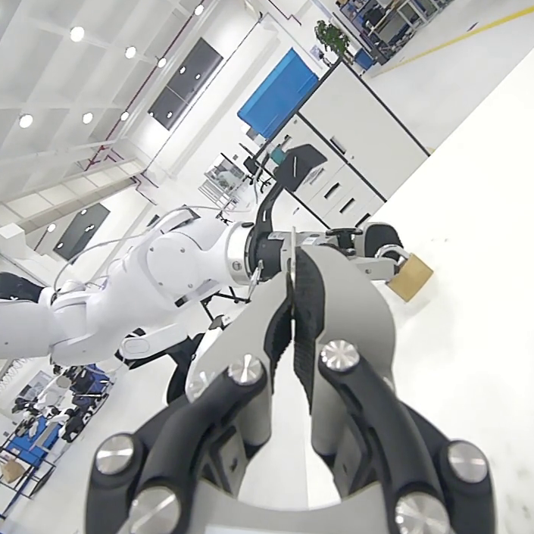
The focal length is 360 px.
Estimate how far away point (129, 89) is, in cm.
591.2
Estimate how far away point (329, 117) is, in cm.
204.1
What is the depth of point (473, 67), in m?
2.895
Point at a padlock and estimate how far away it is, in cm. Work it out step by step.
Location: (411, 278)
Edges: (397, 295), (423, 262)
Size in the image = sqrt((423 - 397)**2 + (295 - 262)**2) = 42 px
Physical size ~ 4.5 cm
Distance = focal length * physical size / size in the image = 360 * 4.5 / 42 = 38.6 cm
